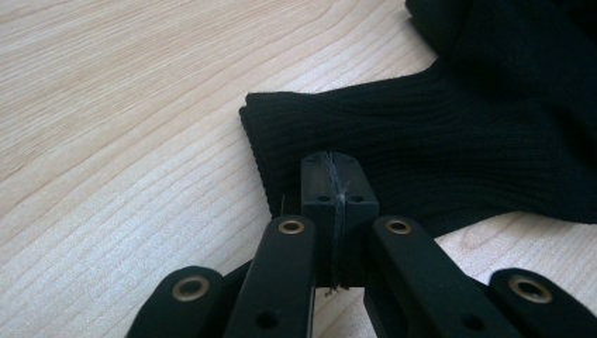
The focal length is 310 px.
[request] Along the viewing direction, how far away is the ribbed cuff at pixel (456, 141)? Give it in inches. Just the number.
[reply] 5.0
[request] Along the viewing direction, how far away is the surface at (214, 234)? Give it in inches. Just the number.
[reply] 4.5
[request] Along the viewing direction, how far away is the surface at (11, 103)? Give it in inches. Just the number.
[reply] 5.3
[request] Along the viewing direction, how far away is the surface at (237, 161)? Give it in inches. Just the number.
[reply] 5.0
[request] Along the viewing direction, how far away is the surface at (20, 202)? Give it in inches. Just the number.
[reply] 4.6
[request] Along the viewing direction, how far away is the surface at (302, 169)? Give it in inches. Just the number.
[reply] 3.4
